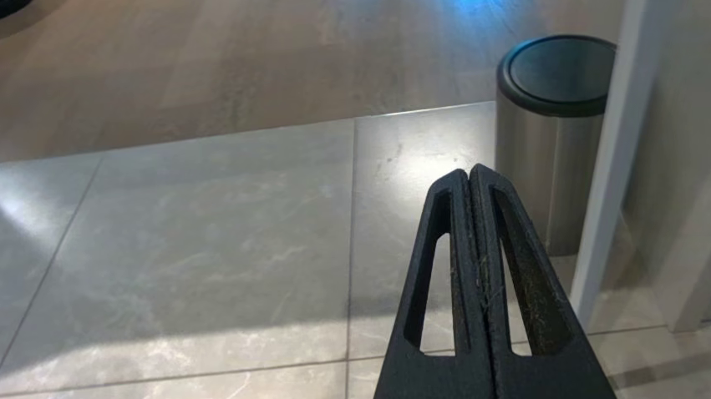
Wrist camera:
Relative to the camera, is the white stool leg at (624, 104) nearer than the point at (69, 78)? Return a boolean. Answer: True
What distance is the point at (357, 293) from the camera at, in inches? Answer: 36.6 in.
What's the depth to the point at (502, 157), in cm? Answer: 85.5 cm.
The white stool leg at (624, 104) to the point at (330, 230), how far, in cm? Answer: 73.2 cm.
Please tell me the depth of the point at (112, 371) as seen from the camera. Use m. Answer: 0.931 m.
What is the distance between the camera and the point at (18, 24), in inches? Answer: 74.8 in.
